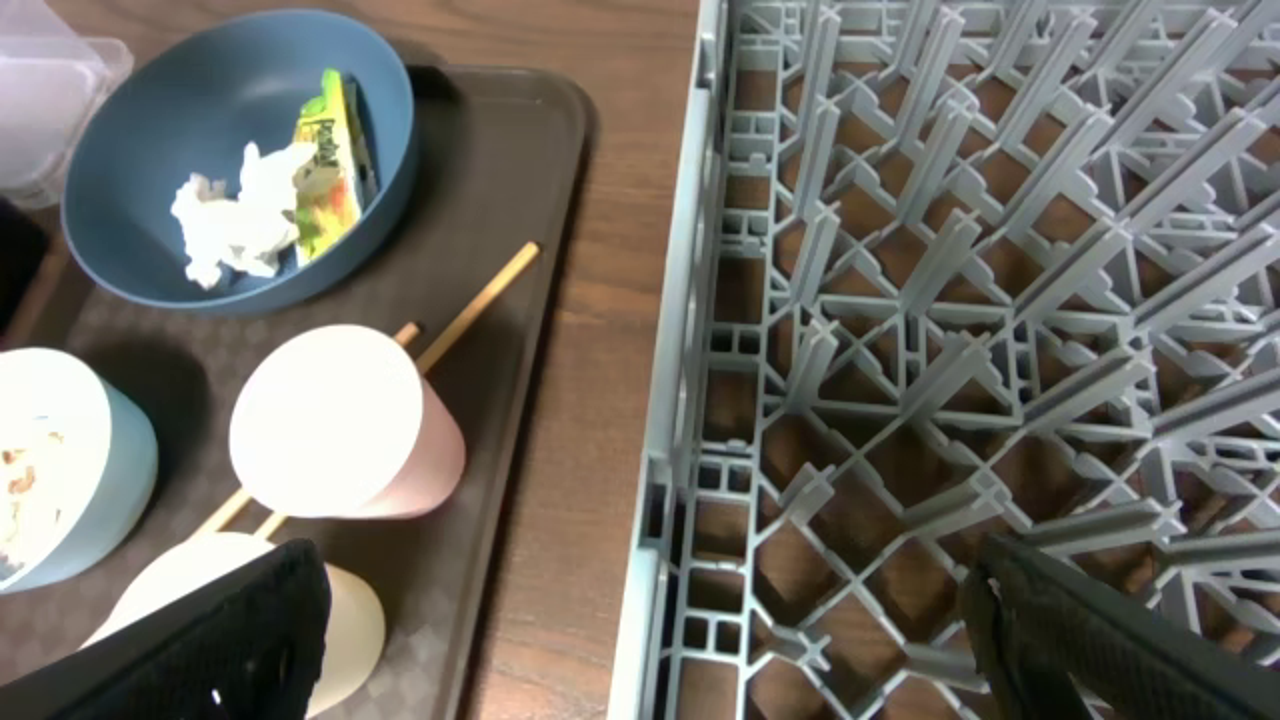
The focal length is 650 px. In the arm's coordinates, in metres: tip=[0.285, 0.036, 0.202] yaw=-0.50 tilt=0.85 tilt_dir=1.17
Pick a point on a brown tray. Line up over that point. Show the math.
Brown tray: pixel (505, 119)
Where the gripper would land: (685, 627)
Gap right in the picture ≈ -0.105 m
Gap up in the picture ≈ 0.292 m
Picture right, in the arm's axes = (cos(yaw), sin(yaw)) = (cos(-0.50), sin(-0.50)) = (0.878, -0.479)
Picture up, in the arm's axes = (-sin(yaw), cos(yaw)) = (0.479, 0.878)
Move = gap right * picture right + gap up * picture up = -0.105 * (0.878, -0.479) + 0.292 * (0.479, 0.878) = (0.048, 0.307) m
Goal = tip + move = (0.285, 0.036) + (0.048, 0.307) = (0.333, 0.343) m
Length of the move = sqrt(0.048^2 + 0.307^2) = 0.311 m
Lined up to begin with (within 0.02 m)? 0.311 >= 0.02, so no
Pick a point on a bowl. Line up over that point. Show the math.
Bowl: pixel (215, 97)
Where the gripper would land: (685, 627)
Gap right in the picture ≈ -0.285 m
Gap up in the picture ≈ 0.303 m
Picture right, in the arm's axes = (cos(yaw), sin(yaw)) = (cos(-0.50), sin(-0.50)) = (0.878, -0.479)
Picture up, in the arm's axes = (-sin(yaw), cos(yaw)) = (0.479, 0.878)
Move = gap right * picture right + gap up * picture up = -0.285 * (0.878, -0.479) + 0.303 * (0.479, 0.878) = (-0.105, 0.403) m
Goal = tip + move = (0.285, 0.036) + (-0.105, 0.403) = (0.180, 0.439) m
Length of the move = sqrt((-0.105)^2 + 0.403^2) = 0.416 m
Lined up to begin with (within 0.02 m)? 0.416 >= 0.02, so no
